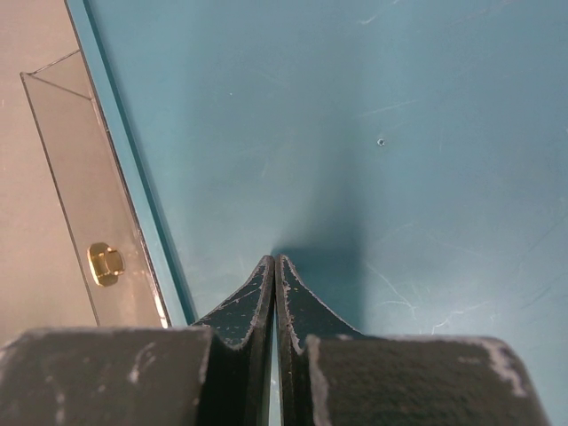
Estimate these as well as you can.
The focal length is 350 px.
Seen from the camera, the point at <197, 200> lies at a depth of 15.3 centimetres.
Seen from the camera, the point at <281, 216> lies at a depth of 14.3 centimetres.
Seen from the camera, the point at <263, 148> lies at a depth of 14.3 centimetres.
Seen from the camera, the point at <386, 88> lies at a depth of 12.6 centimetres.
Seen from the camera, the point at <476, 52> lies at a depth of 12.2 centimetres.
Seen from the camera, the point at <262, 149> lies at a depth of 14.3 centimetres.
